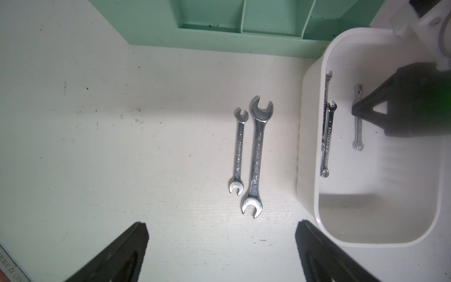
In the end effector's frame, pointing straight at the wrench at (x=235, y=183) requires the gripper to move down.
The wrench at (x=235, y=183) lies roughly 15.0 cm from the fingertips.
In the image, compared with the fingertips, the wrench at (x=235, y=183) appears higher.
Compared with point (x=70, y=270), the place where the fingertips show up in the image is higher.
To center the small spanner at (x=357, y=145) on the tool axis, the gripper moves 21.6 cm to the right and 3.4 cm down.
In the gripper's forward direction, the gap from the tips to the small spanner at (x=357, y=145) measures 15.9 cm.
